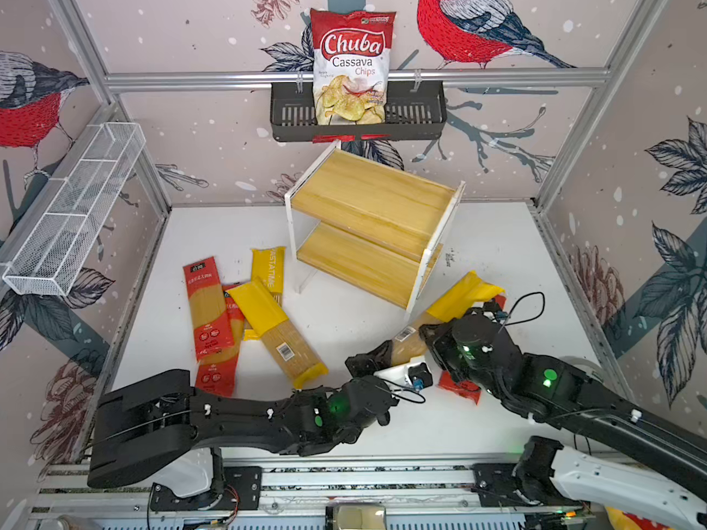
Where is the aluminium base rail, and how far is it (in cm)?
(426, 505), 73.2 cm
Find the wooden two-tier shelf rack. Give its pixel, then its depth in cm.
(374, 227), 73.7 cm
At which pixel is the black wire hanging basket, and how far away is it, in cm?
(410, 113), 108.5 cm
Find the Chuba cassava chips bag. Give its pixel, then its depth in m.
(352, 49), 0.852 m
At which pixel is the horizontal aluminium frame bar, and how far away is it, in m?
(391, 75), 0.891 m
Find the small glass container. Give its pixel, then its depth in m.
(345, 520), 0.678 m
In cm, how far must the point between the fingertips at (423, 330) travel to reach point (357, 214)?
25.7
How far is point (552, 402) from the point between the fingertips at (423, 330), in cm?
28.1
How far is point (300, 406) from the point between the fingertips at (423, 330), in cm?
29.2
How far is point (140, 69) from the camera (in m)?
0.933
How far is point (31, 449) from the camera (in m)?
0.740
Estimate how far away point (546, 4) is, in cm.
85.9
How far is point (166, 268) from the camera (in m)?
1.091
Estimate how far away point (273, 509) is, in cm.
72.4
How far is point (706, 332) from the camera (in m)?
0.718
